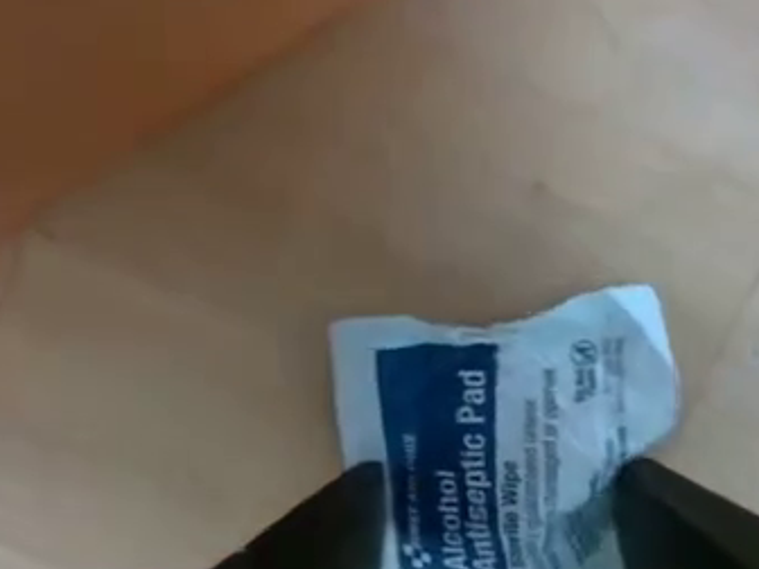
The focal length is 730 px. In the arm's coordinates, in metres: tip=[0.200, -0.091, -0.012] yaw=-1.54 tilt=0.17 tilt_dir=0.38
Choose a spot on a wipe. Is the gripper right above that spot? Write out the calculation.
Wipe: pixel (507, 491)
Spot straight below the gripper: (495, 487)
Error right in the picture ≈ 0.000 m
Error up in the picture ≈ 0.005 m
Picture right, in the arm's axes = (cos(yaw), sin(yaw)) = (cos(-1.54), sin(-1.54)) = (0.031, -1.000)
Picture up, in the arm's axes = (-sin(yaw), cos(yaw)) = (1.000, 0.031)
Move = error right × picture right + error up × picture up = 0.000 × (0.031, -1.000) + 0.005 × (1.000, 0.031) = (0.005, 0.000) m
New position = tip + move = (0.200, -0.091) + (0.005, 0.000) = (0.205, -0.091) m
Length of the move = √(0.005² + 0.000²) = 0.005 m
Lined up (within 0.02 m)? 0.005 < 0.02, so yes
